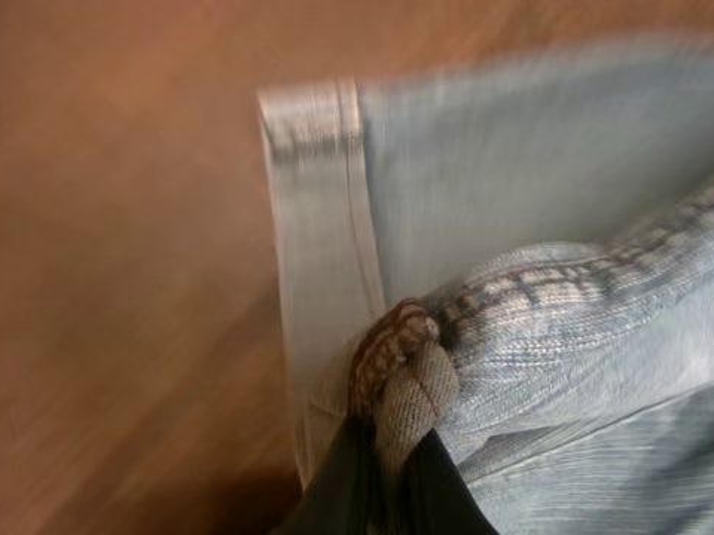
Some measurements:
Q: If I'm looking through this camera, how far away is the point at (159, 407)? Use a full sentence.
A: The camera sees the point at (159, 407) at a depth of 17.7 centimetres.
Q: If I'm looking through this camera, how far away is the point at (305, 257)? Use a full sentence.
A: The camera sees the point at (305, 257) at a depth of 17.2 centimetres.
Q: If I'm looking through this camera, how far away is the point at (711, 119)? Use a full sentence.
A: The camera sees the point at (711, 119) at a depth of 18.4 centimetres.
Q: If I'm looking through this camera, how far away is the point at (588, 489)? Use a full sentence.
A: The camera sees the point at (588, 489) at a depth of 16.2 centimetres.
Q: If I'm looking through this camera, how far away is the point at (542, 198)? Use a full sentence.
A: The camera sees the point at (542, 198) at a depth of 17.3 centimetres.
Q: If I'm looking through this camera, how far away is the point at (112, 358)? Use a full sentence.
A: The camera sees the point at (112, 358) at a depth of 17.8 centimetres.
